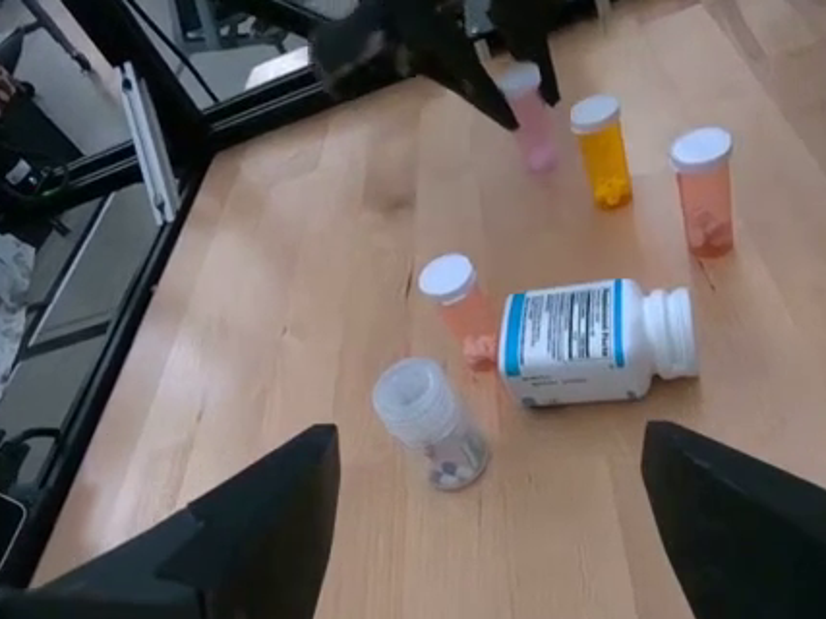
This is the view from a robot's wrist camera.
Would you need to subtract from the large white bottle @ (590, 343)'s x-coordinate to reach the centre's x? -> Yes
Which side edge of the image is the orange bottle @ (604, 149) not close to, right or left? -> Left
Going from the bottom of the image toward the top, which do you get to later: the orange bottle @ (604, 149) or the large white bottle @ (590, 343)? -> The orange bottle
